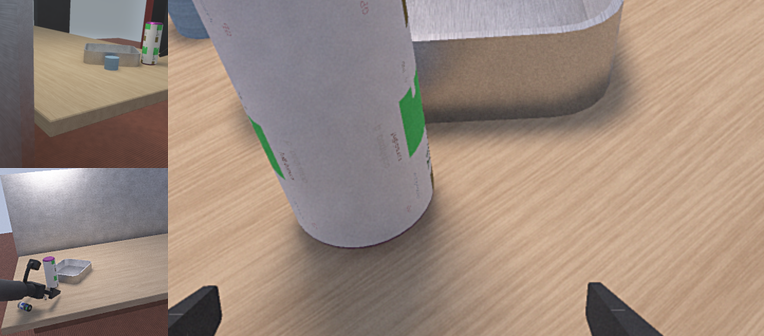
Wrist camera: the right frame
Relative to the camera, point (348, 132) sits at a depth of 15.0 cm.
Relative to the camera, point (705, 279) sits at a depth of 17.8 cm.
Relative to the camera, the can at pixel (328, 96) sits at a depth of 13.9 cm.
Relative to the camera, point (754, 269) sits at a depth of 17.9 cm.
